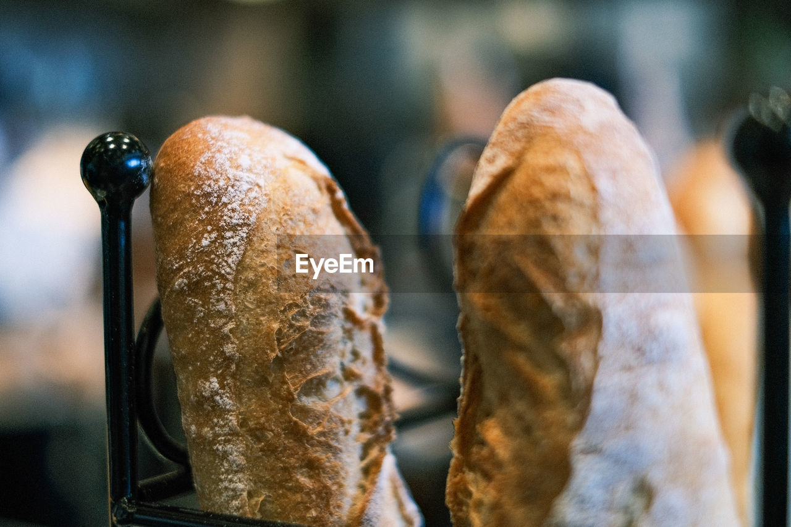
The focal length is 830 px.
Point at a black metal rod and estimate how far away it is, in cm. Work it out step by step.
Pixel: (115, 202)
Opposite edges: (115, 132), (121, 518)
Size in pixels = √((121 − 115)² + (518 − 132)²) = 386 px
True size ≈ 12.0 cm
Distance from the camera = focal length × true size ÷ size in pixels = 830 × 12.0 ÷ 386 = 25.8 cm
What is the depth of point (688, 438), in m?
0.20
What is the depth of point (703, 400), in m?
0.20
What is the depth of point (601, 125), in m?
0.22
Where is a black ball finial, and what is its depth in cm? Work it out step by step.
Pixel: (115, 168)
Opposite edges: (112, 203), (119, 132)
Size in pixels = √((119 − 112)² + (203 − 132)²) = 71 px
True size ≈ 2.2 cm
Distance from the camera = focal length × true size ÷ size in pixels = 830 × 2.2 ÷ 71 = 25.7 cm
